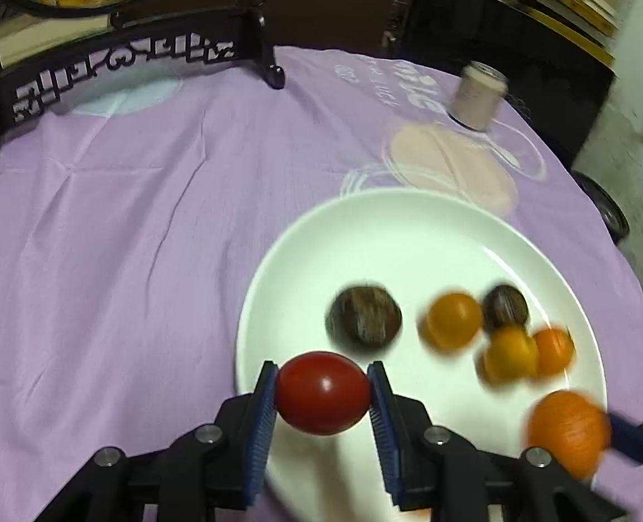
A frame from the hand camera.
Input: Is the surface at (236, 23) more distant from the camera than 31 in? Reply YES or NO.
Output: NO
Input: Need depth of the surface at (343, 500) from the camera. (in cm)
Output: 13.7 cm
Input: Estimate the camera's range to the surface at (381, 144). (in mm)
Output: 344 mm
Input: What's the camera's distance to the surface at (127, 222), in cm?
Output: 22.5 cm
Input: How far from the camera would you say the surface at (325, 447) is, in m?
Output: 0.156 m
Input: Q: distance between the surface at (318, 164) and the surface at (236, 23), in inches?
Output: 9.9 in
